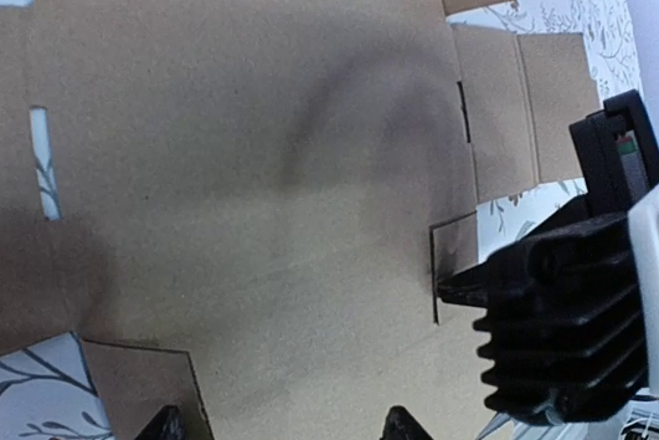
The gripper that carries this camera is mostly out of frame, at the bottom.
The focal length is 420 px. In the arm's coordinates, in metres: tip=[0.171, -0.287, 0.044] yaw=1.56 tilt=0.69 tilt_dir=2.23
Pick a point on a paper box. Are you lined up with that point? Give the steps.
Paper box: pixel (246, 81)
Spot straight below the gripper: (216, 374)
Gap right in the image ≈ 0.011 m
Gap up in the image ≈ 0.092 m
Image right, in the arm's axes = (cos(yaw), sin(yaw)) = (cos(1.56), sin(1.56)) = (0.011, 1.000)
Image up, in the arm's axes = (-sin(yaw), cos(yaw)) = (-1.000, 0.011)
Move = gap right × image right + gap up × image up = 0.011 × (0.011, 1.000) + 0.092 × (-1.000, 0.011) = (-0.092, 0.012) m
Target = tip + move = (0.171, -0.287) + (-0.092, 0.012) = (0.079, -0.275) m
Length of the move = √((-0.092)² + 0.012²) = 0.093 m
Lined up (within 0.02 m)? 0.093 ≥ 0.02, so no
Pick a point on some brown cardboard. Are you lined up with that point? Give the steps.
Brown cardboard: pixel (528, 83)
Spot straight below the gripper: (216, 374)
Gap right in the image ≈ 0.198 m
Gap up in the image ≈ 0.126 m
Image right, in the arm's axes = (cos(yaw), sin(yaw)) = (cos(1.56), sin(1.56)) = (0.011, 1.000)
Image up, in the arm's axes = (-sin(yaw), cos(yaw)) = (-1.000, 0.011)
Move = gap right × image right + gap up × image up = 0.198 × (0.011, 1.000) + 0.126 × (-1.000, 0.011) = (-0.124, 0.199) m
Target = tip + move = (0.171, -0.287) + (-0.124, 0.199) = (0.047, -0.088) m
Length of the move = √((-0.124)² + 0.199²) = 0.234 m
Lined up (within 0.02 m)? 0.234 ≥ 0.02, so no
